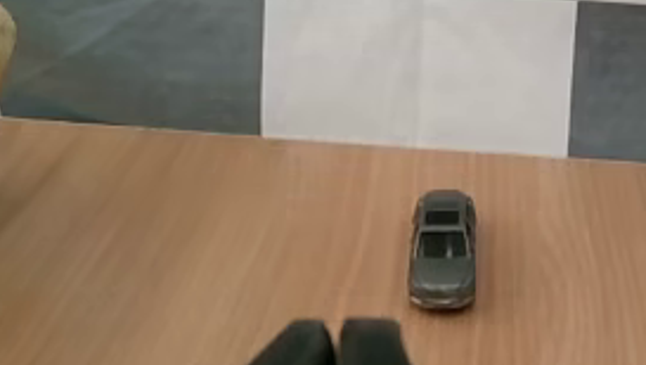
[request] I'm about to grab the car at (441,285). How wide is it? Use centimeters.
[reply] 2.4 centimeters
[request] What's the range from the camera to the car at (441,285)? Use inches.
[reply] 13.8 inches
